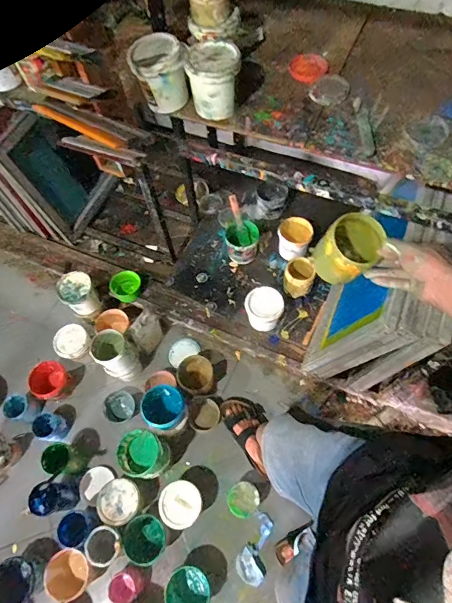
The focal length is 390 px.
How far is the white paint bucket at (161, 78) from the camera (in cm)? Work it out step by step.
Edges: (159, 32), (159, 114)
Real size ≈ 19.7 cm
Size in pixels = 114 - 32 = 82 px
Distance from the camera = focal length × real size / size in pixels = 390 × 19.7 / 82 = 93.7 cm
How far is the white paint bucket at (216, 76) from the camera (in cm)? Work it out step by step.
Edges: (212, 40), (212, 121)
Real size ≈ 19.0 cm
Size in pixels = 121 - 40 = 81 px
Distance from the camera = focal length × real size / size in pixels = 390 × 19.0 / 81 = 91.5 cm
